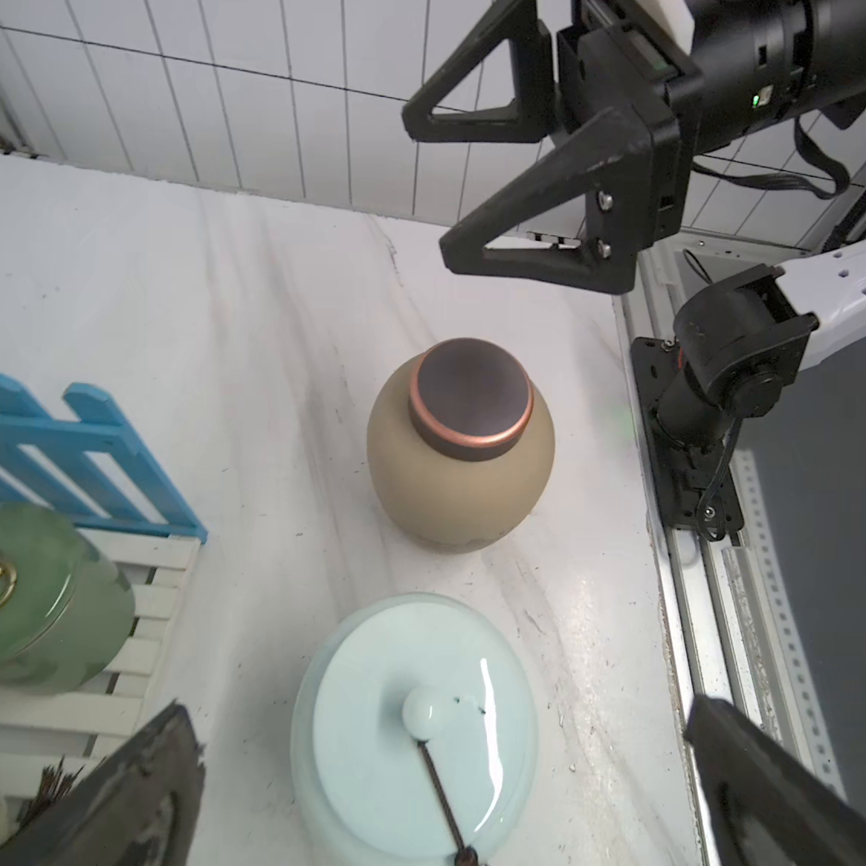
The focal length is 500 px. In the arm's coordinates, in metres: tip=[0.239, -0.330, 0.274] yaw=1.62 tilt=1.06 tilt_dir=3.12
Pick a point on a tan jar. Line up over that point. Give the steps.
Tan jar: pixel (461, 422)
Where the gripper would land: (395, 759)
Gap right in the picture ≈ 0.029 m
Gap up in the picture ≈ 0.143 m
Picture right, in the arm's axes = (cos(yaw), sin(yaw)) = (cos(1.62), sin(1.62)) = (-0.049, 0.999)
Picture up, in the arm's axes = (-sin(yaw), cos(yaw)) = (-0.999, -0.049)
Move = gap right × picture right + gap up × picture up = 0.029 × (-0.049, 0.999) + 0.143 × (-0.999, -0.049) = (-0.144, 0.022) m
Target = tip + move = (0.239, -0.330) + (-0.144, 0.022) = (0.095, -0.308) m
Distance to move = √((-0.144)² + 0.022²) = 0.146 m
Already lined up (within 0.02 m)? 0.146 ≥ 0.02, so no
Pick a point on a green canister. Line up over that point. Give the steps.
Green canister: pixel (10, 601)
Where the gripper would land: (395, 759)
Gap right in the picture ≈ -0.177 m
Gap up in the picture ≈ 0.058 m
Picture right, in the arm's axes = (cos(yaw), sin(yaw)) = (cos(1.62), sin(1.62)) = (-0.049, 0.999)
Picture up, in the arm's axes = (-sin(yaw), cos(yaw)) = (-0.999, -0.049)
Move = gap right × picture right + gap up × picture up = -0.177 × (-0.049, 0.999) + 0.058 × (-0.999, -0.049) = (-0.049, -0.180) m
Target = tip + move = (0.239, -0.330) + (-0.049, -0.180) = (0.190, -0.510) m
Distance to move = √((-0.049)² + (-0.180)²) = 0.187 m
Already lined up (within 0.02 m)? 0.187 ≥ 0.02, so no
